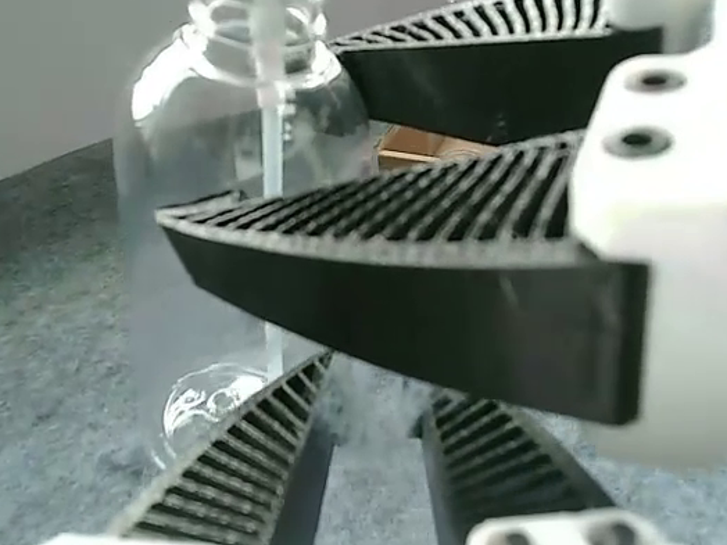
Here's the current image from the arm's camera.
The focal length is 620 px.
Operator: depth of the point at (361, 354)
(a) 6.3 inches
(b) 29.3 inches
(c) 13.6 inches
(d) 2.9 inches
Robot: (d) 2.9 inches
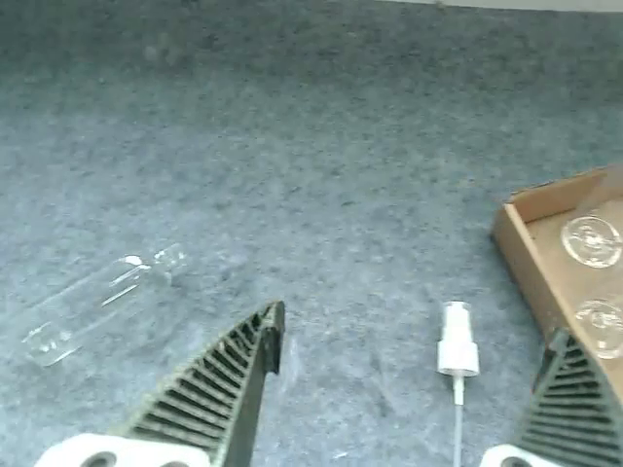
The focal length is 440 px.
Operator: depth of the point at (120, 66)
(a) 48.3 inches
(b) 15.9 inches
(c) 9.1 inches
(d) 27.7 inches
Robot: (b) 15.9 inches
